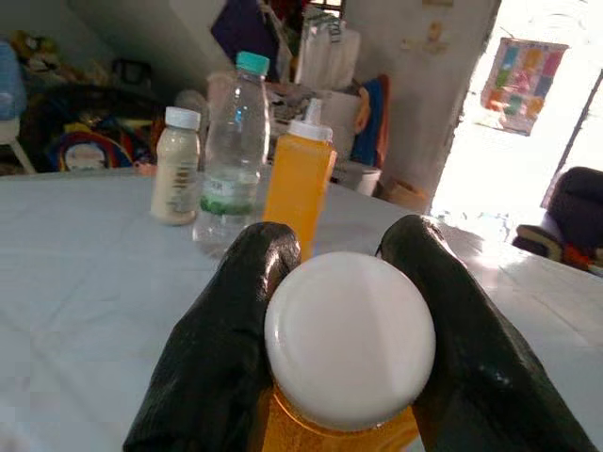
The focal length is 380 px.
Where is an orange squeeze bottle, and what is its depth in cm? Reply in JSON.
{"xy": [297, 178], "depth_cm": 32.0}
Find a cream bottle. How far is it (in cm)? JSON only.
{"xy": [178, 166], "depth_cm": 42.5}
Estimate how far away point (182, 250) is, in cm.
40.9
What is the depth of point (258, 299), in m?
0.067
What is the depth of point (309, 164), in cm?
31.3
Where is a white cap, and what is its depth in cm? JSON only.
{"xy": [349, 337], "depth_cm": 6.1}
